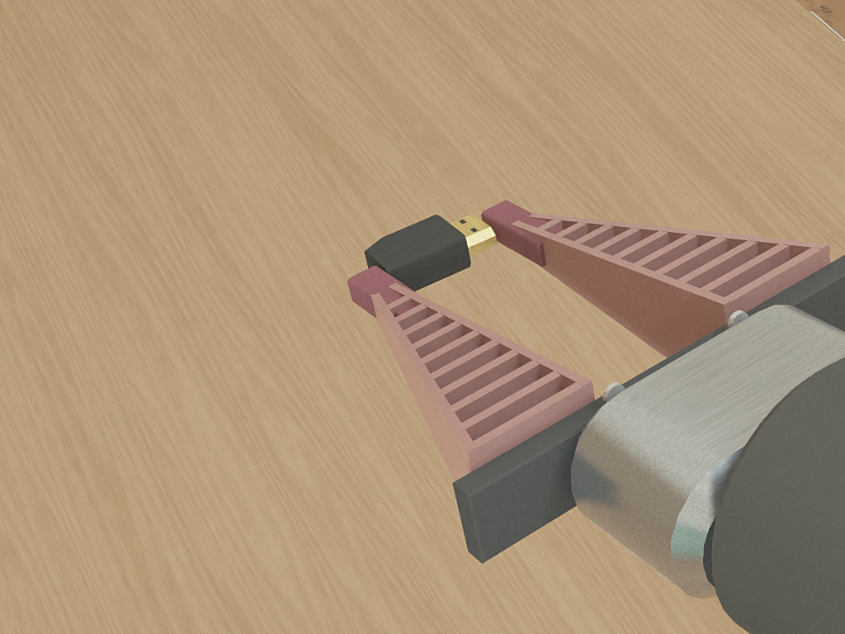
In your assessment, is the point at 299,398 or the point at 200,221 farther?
the point at 200,221

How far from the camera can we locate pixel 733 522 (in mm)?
251

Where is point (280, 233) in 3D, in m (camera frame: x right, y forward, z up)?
(-0.085, 0.849, 0.050)

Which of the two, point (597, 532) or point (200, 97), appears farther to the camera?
point (200, 97)

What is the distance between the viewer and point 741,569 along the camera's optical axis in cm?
25.1

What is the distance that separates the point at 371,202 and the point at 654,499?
0.607 meters

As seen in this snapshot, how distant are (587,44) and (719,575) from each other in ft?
2.334

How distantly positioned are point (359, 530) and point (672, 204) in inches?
10.84

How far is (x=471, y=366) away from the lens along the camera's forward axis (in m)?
0.315

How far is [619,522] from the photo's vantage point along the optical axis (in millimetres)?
274

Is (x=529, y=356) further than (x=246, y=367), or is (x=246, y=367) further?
(x=246, y=367)

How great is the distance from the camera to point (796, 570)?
24.0 cm

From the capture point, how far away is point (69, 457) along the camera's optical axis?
76.0cm

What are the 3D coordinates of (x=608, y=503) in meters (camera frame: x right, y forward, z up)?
(0.036, 0.276, -0.036)

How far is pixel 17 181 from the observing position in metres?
0.896

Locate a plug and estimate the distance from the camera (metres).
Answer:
(430, 249), 0.367 metres

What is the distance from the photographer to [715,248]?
33.3 centimetres

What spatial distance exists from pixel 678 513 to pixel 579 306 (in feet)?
1.766
